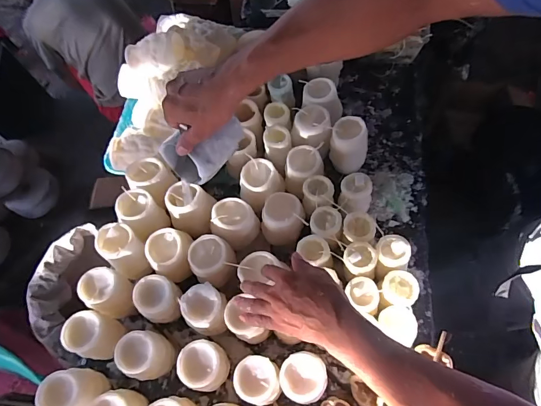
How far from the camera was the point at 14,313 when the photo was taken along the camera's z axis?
4.442 feet

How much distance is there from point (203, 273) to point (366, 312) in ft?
0.829

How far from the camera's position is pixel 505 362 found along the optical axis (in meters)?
1.095

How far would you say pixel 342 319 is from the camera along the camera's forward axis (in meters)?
0.408

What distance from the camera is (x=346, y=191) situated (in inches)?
23.72

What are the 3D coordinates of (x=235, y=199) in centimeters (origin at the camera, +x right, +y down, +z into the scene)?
(-5.9, -0.6, 61.4)

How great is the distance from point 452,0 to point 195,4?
1583 millimetres

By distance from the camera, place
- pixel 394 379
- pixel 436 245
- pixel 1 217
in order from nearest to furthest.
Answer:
pixel 394 379, pixel 436 245, pixel 1 217

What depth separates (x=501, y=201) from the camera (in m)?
1.073

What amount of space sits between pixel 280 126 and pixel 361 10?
0.312 metres

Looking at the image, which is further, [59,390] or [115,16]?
[115,16]

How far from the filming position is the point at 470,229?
1.048 metres

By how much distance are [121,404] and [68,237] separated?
0.530 meters

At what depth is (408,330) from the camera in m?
0.505

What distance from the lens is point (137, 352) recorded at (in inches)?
20.22

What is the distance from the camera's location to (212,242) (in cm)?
58.5

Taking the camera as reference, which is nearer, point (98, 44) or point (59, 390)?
point (59, 390)

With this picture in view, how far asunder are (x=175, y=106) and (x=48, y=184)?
1353 mm

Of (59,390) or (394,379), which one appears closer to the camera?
(394,379)

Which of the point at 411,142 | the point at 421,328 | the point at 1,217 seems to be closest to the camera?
the point at 421,328

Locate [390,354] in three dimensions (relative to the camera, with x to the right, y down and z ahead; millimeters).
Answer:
(125, 157, 373)

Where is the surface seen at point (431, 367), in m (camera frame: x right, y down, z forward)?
(0.161, 0.164, 0.357)

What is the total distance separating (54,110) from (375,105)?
1520mm
